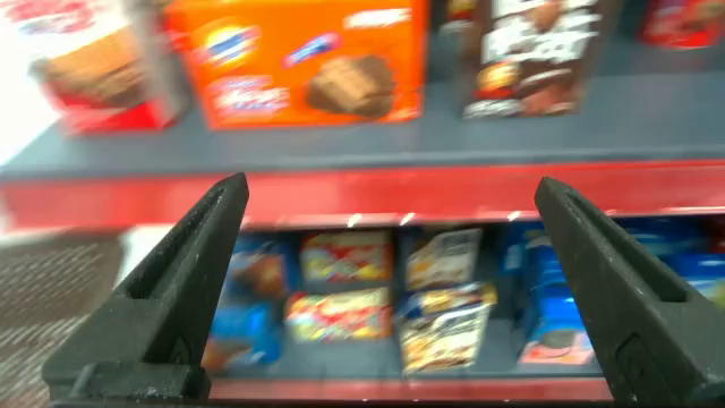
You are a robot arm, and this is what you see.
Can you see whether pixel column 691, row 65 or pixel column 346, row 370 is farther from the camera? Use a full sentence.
Looking at pixel column 691, row 65 and pixel column 346, row 370, the one further back is pixel column 346, row 370.

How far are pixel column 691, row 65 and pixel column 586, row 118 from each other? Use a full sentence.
Measured in 3D, the distance from pixel column 691, row 65 to pixel column 586, row 118 is 17.9 cm.

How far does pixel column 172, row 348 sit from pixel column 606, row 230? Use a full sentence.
Pixel column 606, row 230 and pixel column 172, row 348 sit about 10.7 cm from each other.

